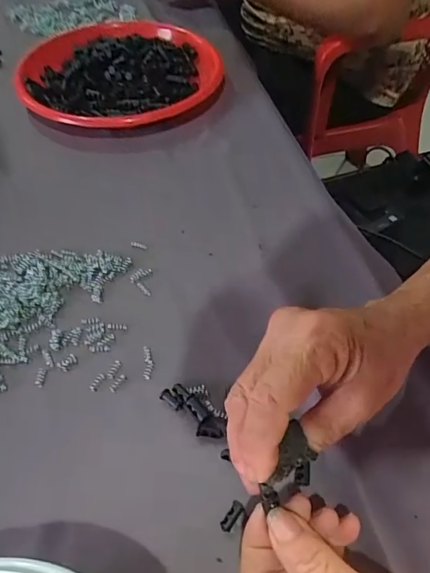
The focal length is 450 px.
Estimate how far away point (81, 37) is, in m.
0.502
